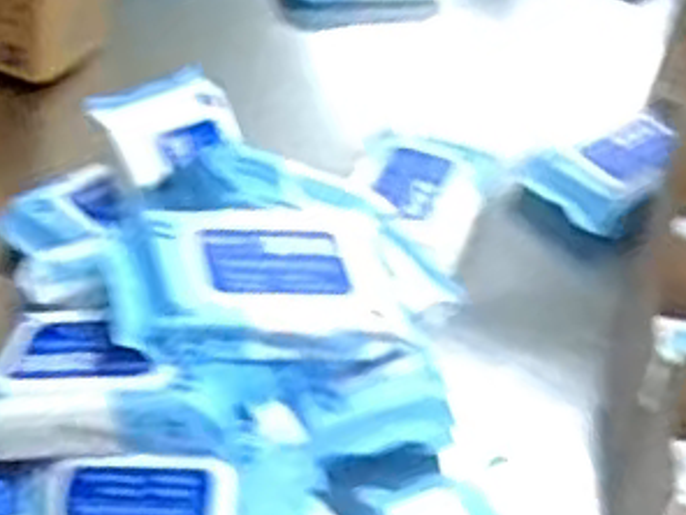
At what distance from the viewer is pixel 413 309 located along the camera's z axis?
34.20 inches

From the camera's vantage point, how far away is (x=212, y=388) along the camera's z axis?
75.9 centimetres

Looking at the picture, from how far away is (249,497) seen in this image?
2.435 ft

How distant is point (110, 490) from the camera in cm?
75.6

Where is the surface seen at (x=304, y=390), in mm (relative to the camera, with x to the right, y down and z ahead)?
(-25, 87, 852)

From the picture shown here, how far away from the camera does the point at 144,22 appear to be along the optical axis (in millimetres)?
1776

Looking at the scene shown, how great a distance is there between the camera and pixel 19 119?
1.234 m

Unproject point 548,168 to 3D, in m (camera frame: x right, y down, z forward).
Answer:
(0.185, -0.080, 1.182)

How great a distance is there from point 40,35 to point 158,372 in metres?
0.543

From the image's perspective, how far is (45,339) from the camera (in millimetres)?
807

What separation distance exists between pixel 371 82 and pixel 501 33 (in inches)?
8.61

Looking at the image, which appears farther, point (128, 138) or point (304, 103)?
point (304, 103)

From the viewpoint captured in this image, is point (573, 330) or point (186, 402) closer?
point (186, 402)

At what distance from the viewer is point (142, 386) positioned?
2.477 ft

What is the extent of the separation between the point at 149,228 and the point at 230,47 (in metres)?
1.039

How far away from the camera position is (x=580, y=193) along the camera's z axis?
1.127m

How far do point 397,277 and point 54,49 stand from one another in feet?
1.601

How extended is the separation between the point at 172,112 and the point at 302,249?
257 mm

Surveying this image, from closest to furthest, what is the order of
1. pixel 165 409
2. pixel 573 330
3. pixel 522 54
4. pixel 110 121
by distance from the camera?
pixel 165 409
pixel 110 121
pixel 573 330
pixel 522 54

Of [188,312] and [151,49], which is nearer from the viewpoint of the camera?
[188,312]

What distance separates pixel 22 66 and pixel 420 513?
2.016 ft

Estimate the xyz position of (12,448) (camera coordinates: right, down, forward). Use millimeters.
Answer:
(-193, 112, 768)

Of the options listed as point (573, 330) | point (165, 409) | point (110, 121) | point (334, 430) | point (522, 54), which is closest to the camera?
point (165, 409)
